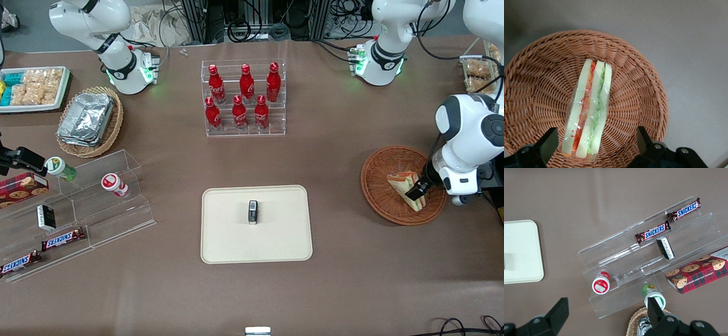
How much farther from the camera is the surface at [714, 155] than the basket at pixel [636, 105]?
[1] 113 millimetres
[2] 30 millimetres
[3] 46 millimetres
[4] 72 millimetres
3
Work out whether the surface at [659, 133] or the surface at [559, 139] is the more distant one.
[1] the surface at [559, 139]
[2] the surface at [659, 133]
1
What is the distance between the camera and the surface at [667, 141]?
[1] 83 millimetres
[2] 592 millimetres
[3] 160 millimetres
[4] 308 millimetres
4
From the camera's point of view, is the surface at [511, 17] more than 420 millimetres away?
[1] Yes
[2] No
2
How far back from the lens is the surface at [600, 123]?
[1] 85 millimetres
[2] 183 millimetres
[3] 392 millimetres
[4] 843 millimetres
2
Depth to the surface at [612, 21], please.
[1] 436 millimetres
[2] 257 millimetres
2
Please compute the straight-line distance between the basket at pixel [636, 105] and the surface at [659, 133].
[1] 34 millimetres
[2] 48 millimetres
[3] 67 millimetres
3
